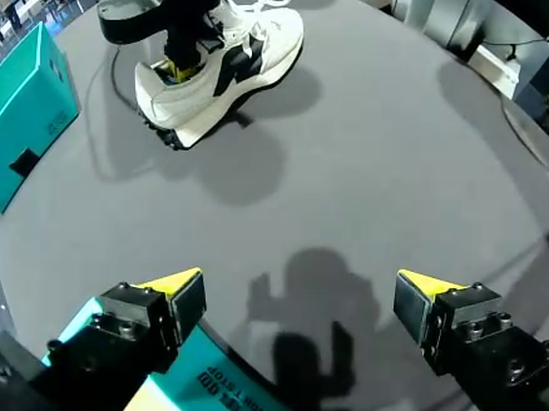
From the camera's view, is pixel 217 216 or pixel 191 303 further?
pixel 217 216

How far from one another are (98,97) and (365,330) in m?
0.572

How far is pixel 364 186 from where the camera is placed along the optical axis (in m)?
0.303

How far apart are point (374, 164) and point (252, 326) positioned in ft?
0.782

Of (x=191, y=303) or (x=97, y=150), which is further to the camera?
(x=97, y=150)

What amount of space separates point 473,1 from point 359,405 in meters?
0.951

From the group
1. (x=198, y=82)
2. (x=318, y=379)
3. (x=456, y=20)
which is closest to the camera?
(x=318, y=379)

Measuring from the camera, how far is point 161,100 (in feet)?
0.874

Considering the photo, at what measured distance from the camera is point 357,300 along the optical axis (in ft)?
0.862

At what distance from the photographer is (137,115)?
0.370 m

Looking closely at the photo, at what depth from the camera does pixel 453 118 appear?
32.2 cm

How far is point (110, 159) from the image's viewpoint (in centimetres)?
34.7

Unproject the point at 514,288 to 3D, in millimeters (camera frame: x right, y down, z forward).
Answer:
(313, 126, 234)

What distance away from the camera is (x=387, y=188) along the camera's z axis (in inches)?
11.77

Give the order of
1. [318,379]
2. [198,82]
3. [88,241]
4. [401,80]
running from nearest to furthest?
[318,379] < [198,82] < [88,241] < [401,80]

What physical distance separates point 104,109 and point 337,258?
1.481ft

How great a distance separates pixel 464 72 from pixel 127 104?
2.005 ft

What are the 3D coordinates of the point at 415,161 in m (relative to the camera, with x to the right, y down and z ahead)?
(0.182, -0.056, 0.307)

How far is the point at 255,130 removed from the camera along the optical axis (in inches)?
13.39

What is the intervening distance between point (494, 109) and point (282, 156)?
1.259 feet

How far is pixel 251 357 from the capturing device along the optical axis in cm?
25.3

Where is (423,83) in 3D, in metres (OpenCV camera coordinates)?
(0.237, -0.197, 0.347)

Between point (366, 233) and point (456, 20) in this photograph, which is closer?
point (366, 233)
